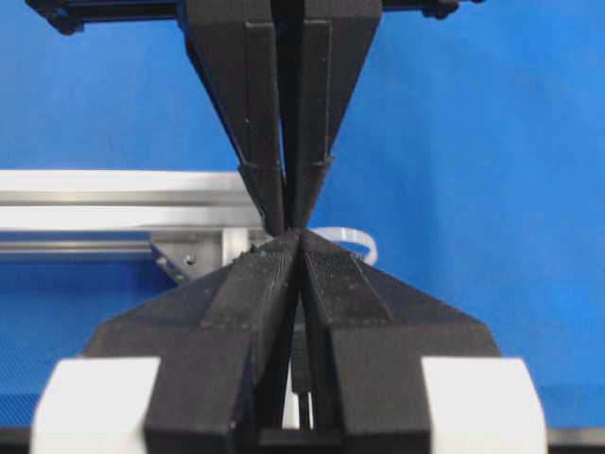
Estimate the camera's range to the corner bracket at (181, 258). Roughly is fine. roughly 0.25 m
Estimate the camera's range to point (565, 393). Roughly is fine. roughly 0.26 m
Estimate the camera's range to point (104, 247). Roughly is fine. roughly 0.26 m
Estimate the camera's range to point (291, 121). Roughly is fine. roughly 0.20 m
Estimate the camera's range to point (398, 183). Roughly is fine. roughly 0.31 m
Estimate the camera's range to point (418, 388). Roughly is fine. roughly 0.07 m
